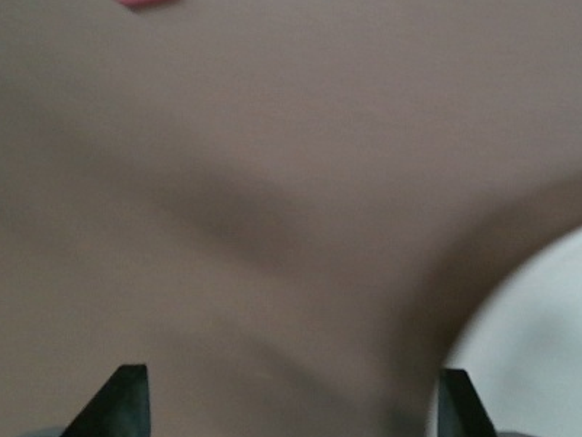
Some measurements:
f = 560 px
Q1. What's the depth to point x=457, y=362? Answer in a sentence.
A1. It's roughly 20.6 cm from the lens.

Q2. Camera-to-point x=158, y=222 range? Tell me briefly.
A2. About 23.3 cm.

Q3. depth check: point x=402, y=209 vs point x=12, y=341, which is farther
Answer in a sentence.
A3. My answer is point x=12, y=341.

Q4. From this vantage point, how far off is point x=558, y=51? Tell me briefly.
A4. About 19.7 cm.

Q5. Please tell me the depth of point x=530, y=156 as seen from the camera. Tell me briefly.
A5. Looks like 20.8 cm.

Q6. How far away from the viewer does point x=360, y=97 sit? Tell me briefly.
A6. Roughly 21.1 cm.

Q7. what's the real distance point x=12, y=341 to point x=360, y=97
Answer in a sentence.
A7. The distance is about 18.3 cm.

